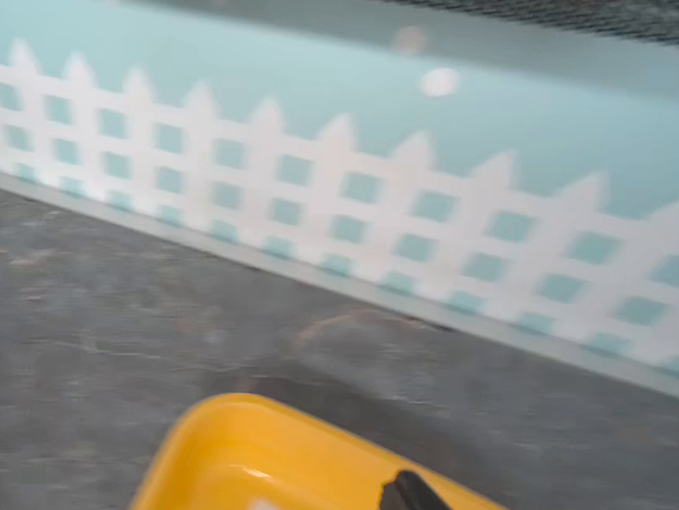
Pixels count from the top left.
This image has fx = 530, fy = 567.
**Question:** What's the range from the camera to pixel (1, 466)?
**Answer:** 35.4 cm

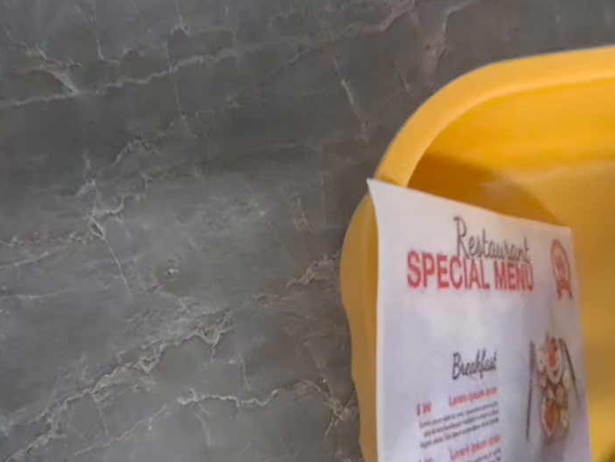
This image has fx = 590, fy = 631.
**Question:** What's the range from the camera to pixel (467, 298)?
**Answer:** 15.7 cm

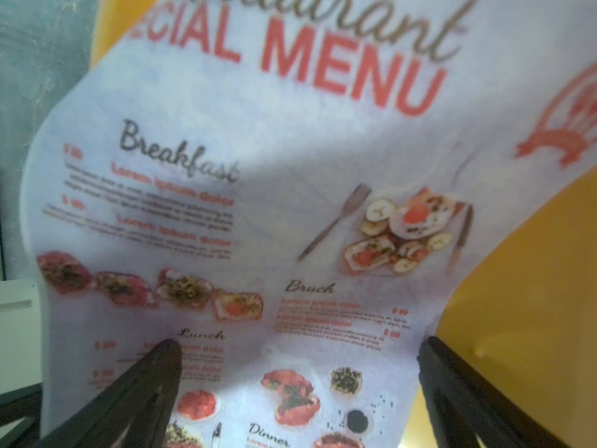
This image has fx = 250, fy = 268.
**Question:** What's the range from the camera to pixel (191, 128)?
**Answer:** 6.7 cm

